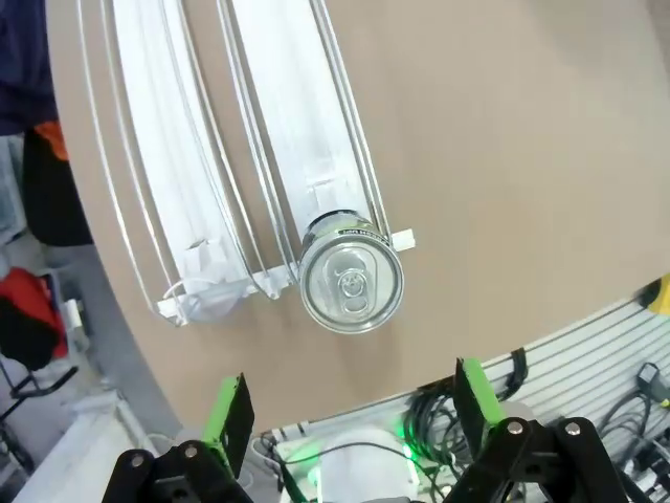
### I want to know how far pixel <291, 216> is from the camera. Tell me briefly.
Somewhere near 326 mm.

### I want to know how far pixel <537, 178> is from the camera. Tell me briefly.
Somewhere near 336 mm.

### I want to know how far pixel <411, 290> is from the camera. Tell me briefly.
Somewhere near 357 mm.

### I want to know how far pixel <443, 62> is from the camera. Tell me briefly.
Somewhere near 301 mm.

